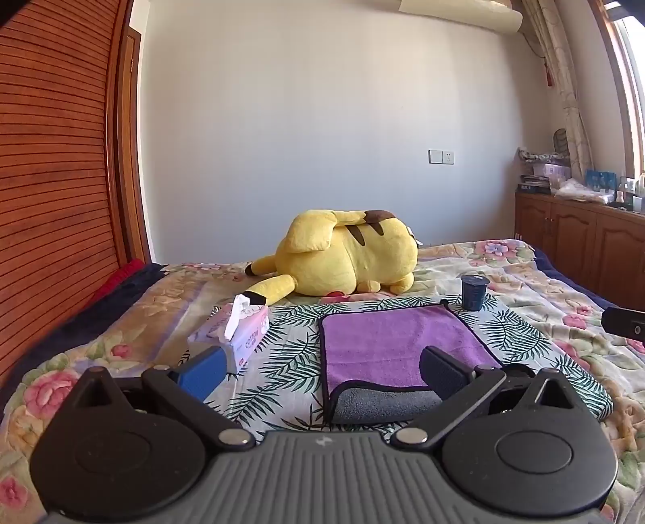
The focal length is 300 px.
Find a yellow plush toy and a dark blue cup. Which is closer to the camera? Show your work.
Yellow plush toy: at (347, 258), depth ≈ 75.5 cm
Dark blue cup: at (474, 292), depth ≈ 58.1 cm
Comparison: 58.1 < 75.5
Closer: dark blue cup
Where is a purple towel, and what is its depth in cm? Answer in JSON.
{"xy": [395, 343], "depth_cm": 49.2}
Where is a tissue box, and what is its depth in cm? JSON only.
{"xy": [238, 335], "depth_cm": 44.3}
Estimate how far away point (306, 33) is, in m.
1.348
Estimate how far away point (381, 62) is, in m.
1.421
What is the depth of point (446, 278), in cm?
84.1
